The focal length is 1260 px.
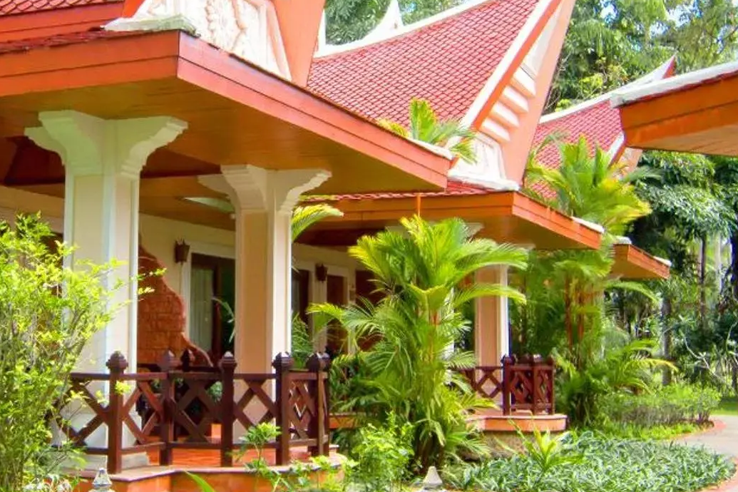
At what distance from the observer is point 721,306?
3295cm

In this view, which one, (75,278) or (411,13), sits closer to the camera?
(75,278)

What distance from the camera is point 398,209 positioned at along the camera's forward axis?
1652 centimetres

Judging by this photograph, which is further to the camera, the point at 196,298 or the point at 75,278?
the point at 196,298

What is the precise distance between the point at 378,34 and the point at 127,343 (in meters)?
14.4

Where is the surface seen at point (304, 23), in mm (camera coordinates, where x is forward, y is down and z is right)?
(12093, -2132, -624)

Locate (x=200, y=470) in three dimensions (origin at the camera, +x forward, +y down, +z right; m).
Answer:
(9.17, 1.63, -1.22)

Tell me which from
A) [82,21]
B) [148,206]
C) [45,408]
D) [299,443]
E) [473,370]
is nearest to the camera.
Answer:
[45,408]

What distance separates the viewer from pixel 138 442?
883 centimetres

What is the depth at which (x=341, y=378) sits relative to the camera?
15.7 meters

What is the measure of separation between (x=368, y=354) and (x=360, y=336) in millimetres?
4611

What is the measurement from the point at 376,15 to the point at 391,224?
22.7 metres

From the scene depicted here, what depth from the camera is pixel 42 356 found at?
6.76 meters

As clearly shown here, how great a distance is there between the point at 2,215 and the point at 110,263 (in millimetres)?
6010

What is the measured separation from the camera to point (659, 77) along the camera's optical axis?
93.9 ft

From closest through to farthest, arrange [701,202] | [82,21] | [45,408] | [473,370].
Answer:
1. [45,408]
2. [82,21]
3. [473,370]
4. [701,202]

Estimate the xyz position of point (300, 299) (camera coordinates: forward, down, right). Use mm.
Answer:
(20991, 874, -1145)

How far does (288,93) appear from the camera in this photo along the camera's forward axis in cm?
927

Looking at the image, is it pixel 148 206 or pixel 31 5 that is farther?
pixel 148 206

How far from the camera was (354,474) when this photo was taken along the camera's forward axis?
897cm

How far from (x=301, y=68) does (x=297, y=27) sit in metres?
0.44

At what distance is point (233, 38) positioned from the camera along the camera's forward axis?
1089cm

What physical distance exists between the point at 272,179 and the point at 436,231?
242cm
